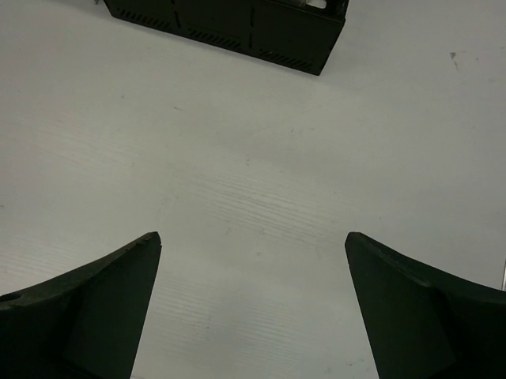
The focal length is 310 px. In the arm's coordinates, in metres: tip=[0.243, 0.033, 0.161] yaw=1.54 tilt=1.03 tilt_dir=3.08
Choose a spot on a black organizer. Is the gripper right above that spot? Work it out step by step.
Black organizer: pixel (285, 33)
Spot straight below the gripper: (245, 246)
Offset right in the image ≈ 0.038 m
Offset up in the image ≈ 0.201 m
Image right, in the arm's axes = (cos(yaw), sin(yaw)) = (cos(1.54), sin(1.54)) = (0.031, 1.000)
Image up, in the arm's axes = (-sin(yaw), cos(yaw)) = (-1.000, 0.031)
Move = offset right × image right + offset up × image up = 0.038 × (0.031, 1.000) + 0.201 × (-1.000, 0.031) = (-0.200, 0.044) m
New position = tip + move = (0.243, 0.033) + (-0.200, 0.044) = (0.043, 0.077) m
Distance to move = √((-0.200)² + 0.044²) = 0.205 m
Lined up (within 0.02 m)? 0.205 ≥ 0.02, so no
